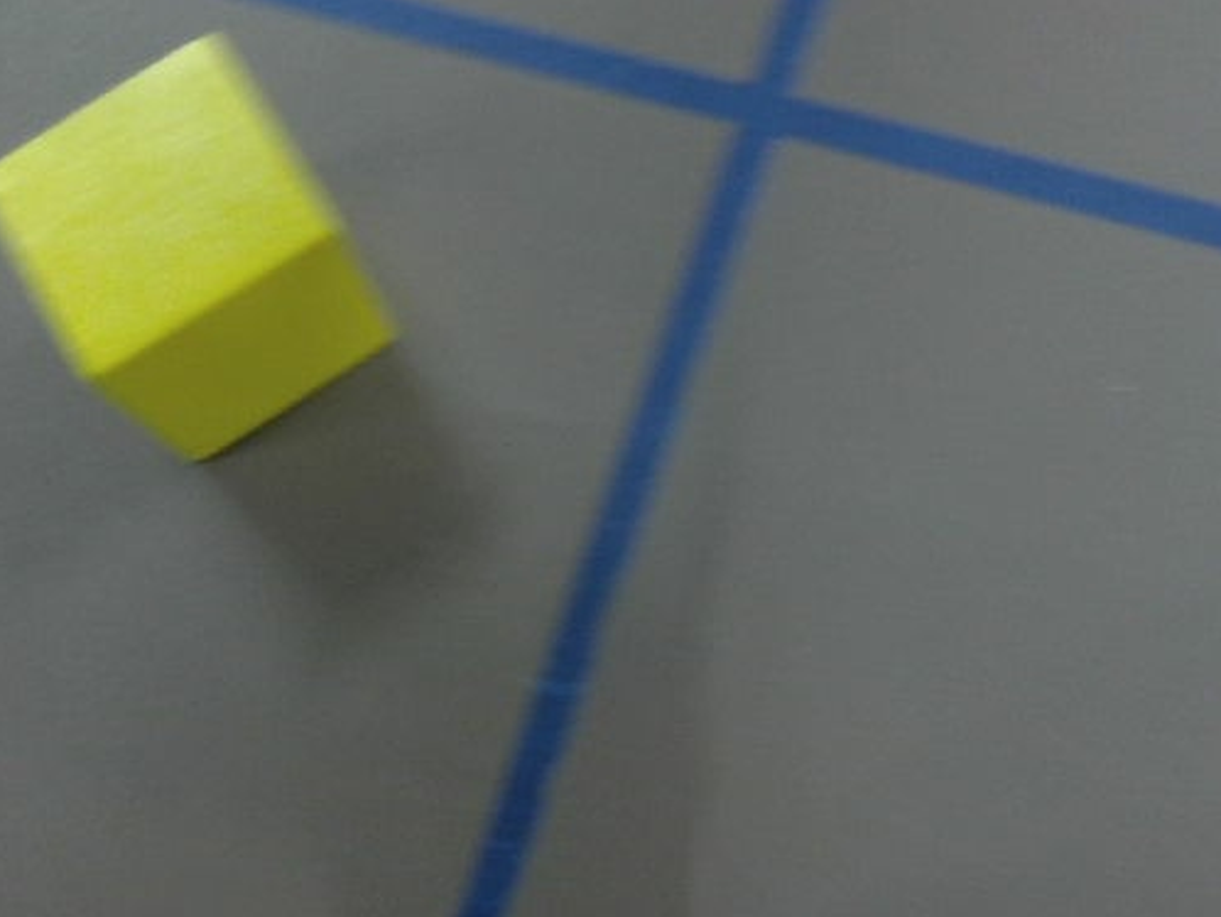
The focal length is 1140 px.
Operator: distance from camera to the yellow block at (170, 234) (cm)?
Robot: 21.0
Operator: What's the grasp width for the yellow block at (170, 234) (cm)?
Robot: 5.5
